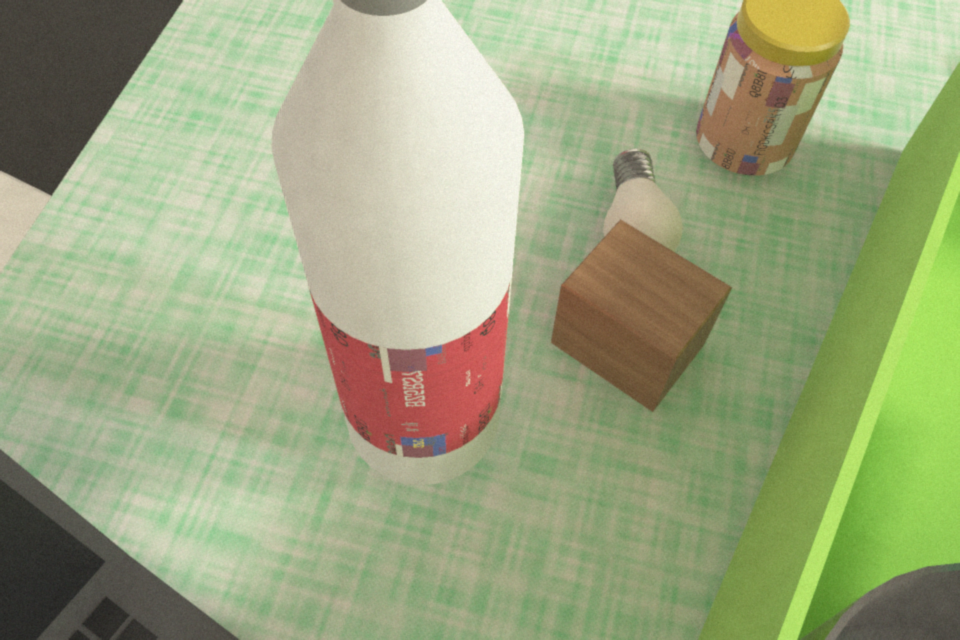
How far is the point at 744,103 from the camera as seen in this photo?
1.789 ft

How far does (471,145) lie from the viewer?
0.911ft

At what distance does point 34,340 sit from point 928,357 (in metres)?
0.538

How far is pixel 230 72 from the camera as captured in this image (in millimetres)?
642

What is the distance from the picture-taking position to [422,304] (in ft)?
1.053

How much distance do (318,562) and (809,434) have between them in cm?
25.6

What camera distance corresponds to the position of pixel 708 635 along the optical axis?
0.415m

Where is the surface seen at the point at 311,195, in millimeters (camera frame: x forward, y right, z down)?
(284, -55, -41)

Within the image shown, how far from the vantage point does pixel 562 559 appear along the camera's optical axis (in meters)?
0.462

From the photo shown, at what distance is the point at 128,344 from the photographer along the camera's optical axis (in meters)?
0.524

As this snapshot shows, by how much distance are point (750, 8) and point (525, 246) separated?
0.196 meters

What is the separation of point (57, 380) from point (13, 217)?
75.6cm

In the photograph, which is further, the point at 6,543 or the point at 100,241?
the point at 100,241

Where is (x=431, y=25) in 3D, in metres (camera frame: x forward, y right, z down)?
(0.254, -0.014, -0.086)

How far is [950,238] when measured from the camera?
571mm

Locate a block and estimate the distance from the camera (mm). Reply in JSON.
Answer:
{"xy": [637, 313], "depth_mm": 464}

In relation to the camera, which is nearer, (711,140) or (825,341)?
(825,341)

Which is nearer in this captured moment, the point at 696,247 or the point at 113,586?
the point at 113,586
